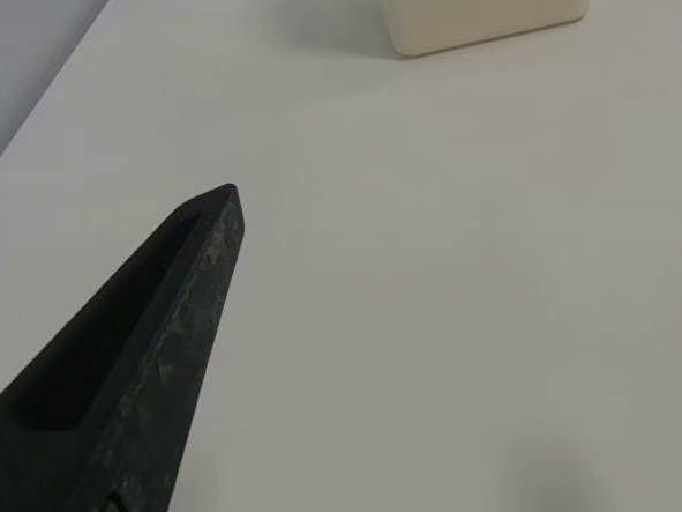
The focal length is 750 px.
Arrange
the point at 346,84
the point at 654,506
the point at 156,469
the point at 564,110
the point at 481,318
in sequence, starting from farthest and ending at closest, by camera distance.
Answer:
1. the point at 346,84
2. the point at 564,110
3. the point at 481,318
4. the point at 654,506
5. the point at 156,469

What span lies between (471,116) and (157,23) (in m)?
0.288

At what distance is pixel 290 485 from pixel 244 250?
0.119m

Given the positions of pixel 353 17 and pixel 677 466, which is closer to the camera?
pixel 677 466

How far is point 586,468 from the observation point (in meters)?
0.206

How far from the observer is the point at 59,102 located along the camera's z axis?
0.486 meters

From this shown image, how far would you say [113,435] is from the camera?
81 millimetres

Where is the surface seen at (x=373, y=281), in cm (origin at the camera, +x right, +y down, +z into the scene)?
(1.3, 1.0, 28.7)

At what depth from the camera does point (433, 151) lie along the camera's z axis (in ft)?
1.108

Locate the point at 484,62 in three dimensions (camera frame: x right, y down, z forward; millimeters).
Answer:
(76, -101, 382)

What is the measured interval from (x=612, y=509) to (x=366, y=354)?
3.87 inches

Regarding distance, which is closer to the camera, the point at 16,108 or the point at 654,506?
the point at 654,506

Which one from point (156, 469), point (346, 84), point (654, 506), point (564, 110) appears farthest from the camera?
point (346, 84)

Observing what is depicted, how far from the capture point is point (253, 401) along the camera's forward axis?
262 mm

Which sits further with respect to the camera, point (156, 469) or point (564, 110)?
point (564, 110)

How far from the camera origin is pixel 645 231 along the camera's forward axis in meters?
0.264

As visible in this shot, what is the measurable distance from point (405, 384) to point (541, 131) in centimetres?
14.3

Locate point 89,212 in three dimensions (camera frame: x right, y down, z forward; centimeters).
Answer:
(-11.9, -2.2, 37.9)

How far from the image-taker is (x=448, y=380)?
243 millimetres

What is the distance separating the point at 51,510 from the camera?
2.81 inches

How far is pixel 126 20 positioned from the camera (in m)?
0.563

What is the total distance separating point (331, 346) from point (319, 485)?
5.4 cm
